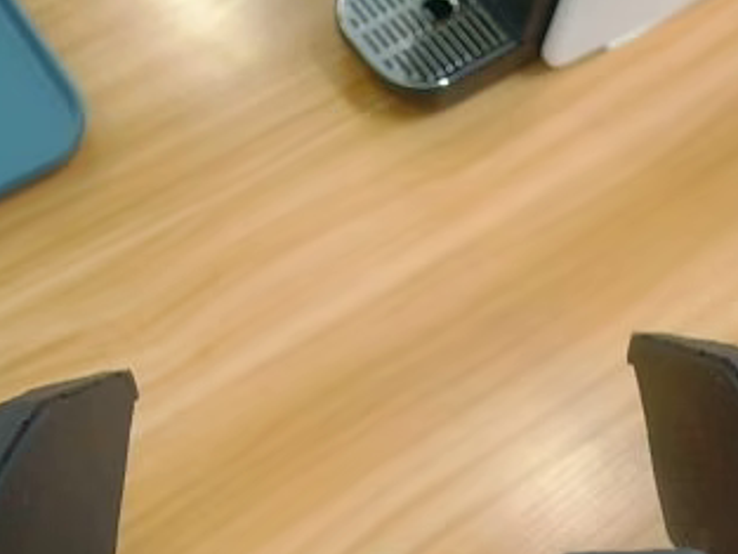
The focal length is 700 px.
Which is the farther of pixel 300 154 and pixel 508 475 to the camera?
pixel 300 154

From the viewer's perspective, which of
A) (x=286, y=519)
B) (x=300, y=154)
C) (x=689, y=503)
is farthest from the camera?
(x=300, y=154)

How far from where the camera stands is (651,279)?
1.220ft

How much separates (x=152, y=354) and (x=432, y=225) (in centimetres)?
15.7

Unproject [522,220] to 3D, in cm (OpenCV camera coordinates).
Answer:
(8.1, -2.9, 38.4)

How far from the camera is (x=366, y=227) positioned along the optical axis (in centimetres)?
37.7

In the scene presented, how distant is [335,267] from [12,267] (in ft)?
0.518

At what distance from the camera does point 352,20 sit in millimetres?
406

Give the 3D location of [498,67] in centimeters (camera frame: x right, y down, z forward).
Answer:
(7.0, -11.1, 40.9)

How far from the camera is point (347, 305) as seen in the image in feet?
1.167

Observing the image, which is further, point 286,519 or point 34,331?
point 34,331

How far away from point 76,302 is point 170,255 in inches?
2.00

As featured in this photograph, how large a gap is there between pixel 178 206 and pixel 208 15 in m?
0.123

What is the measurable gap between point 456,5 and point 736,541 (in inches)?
14.50

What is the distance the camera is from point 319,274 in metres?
0.363

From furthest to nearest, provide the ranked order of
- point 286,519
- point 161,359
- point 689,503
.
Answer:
point 161,359, point 286,519, point 689,503

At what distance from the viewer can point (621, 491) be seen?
1.042 ft

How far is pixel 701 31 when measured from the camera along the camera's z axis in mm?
451

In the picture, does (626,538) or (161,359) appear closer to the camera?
(626,538)

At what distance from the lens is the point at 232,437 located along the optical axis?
32.1 cm

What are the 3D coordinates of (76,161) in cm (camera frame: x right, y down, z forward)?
(-15.1, -5.8, 38.5)

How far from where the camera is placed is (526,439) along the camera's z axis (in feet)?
1.075

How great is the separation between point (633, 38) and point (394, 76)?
156 mm
